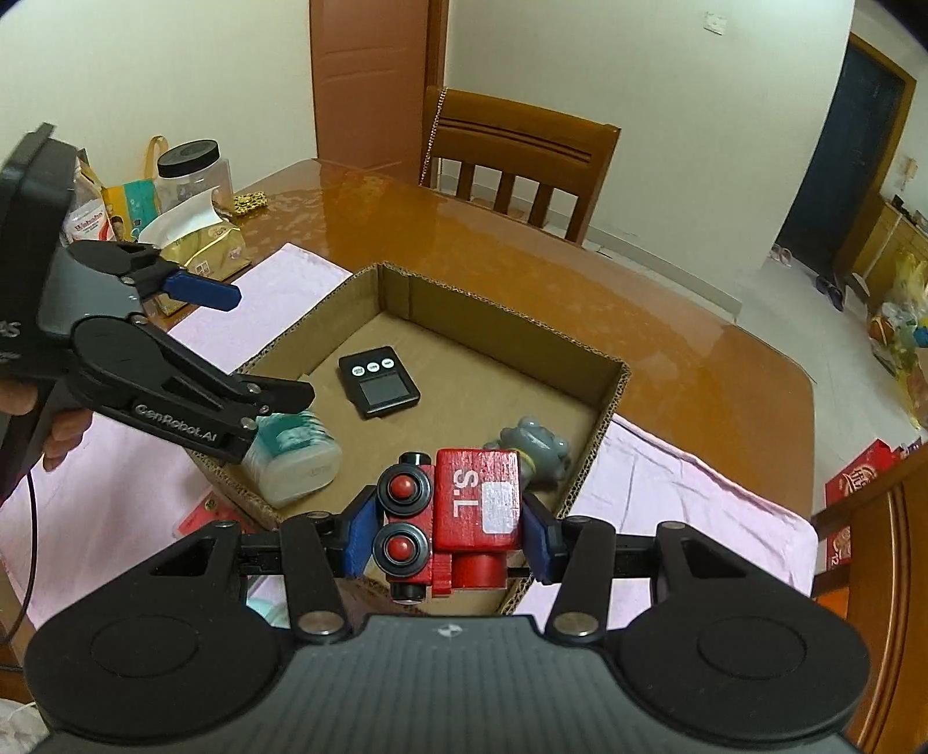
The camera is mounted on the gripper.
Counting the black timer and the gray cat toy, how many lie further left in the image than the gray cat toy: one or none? one
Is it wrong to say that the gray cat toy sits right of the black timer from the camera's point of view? no
